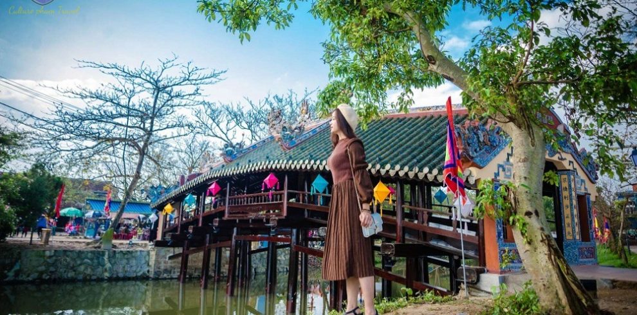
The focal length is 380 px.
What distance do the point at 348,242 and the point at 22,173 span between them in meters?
18.5

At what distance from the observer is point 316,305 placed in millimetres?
12234

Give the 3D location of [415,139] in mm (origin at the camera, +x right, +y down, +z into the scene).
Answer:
(2113, -397, 8164)

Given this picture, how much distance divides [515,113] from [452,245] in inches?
179

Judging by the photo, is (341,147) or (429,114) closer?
(341,147)

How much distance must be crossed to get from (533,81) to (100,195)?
33.7m

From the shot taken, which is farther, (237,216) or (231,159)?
(231,159)

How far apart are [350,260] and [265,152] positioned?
9848 millimetres

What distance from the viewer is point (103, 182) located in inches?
1235

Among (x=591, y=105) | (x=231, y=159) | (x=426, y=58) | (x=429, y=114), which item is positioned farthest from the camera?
(x=231, y=159)

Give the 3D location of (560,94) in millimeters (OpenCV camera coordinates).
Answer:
(2502, -655, 3891)

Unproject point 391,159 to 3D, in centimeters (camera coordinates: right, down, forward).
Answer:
(139, 3, 717)

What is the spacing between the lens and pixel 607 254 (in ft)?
48.6

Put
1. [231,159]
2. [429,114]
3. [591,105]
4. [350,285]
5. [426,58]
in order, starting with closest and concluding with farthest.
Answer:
[350,285], [591,105], [426,58], [429,114], [231,159]

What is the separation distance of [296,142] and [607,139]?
8.09 meters

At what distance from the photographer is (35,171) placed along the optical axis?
669 inches

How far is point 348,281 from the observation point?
10.1ft

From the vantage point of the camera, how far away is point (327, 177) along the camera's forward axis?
929 centimetres

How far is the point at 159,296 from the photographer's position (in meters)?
13.3

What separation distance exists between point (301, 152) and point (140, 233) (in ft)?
61.7

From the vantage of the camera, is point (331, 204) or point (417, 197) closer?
point (331, 204)

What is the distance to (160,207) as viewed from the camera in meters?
17.7

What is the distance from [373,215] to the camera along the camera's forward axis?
3.03 m
